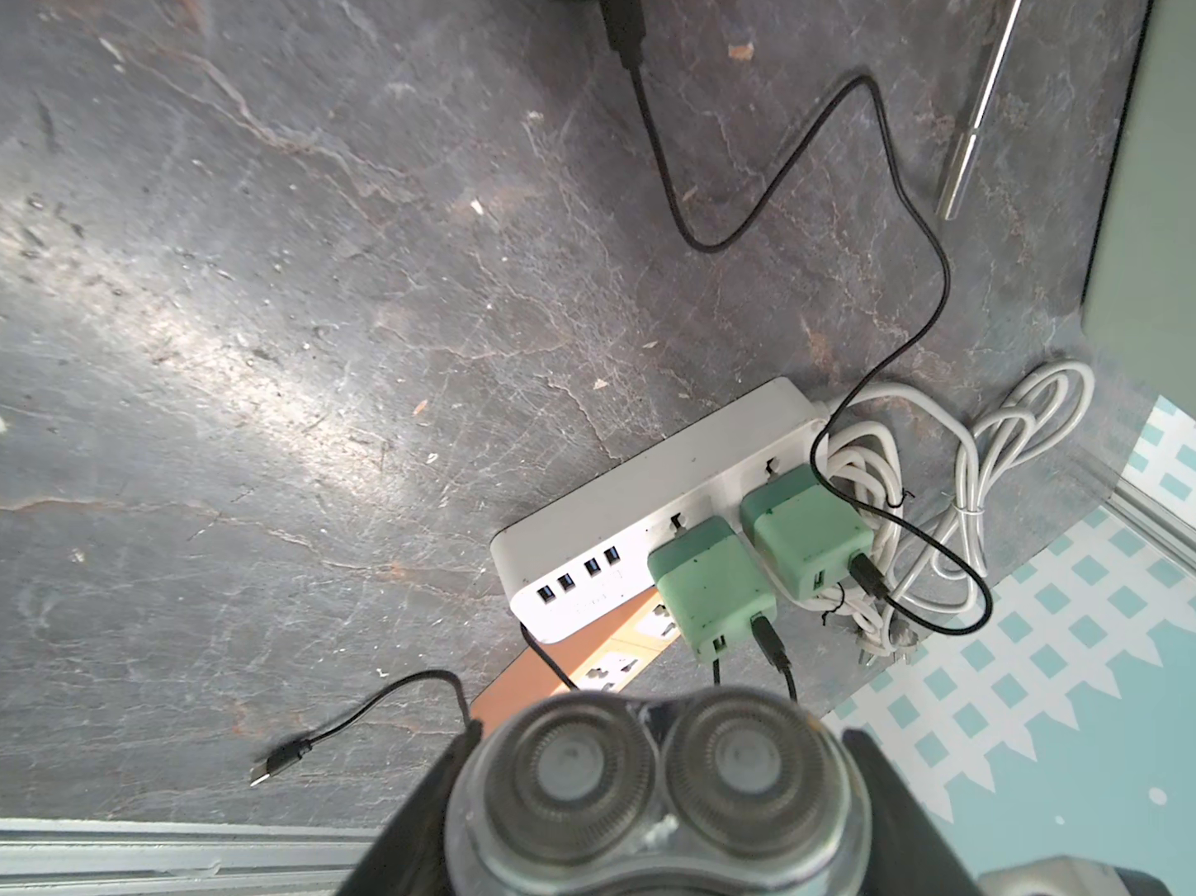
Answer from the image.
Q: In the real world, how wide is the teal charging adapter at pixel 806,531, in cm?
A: 4.2
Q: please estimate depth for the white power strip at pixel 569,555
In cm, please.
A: 22.7
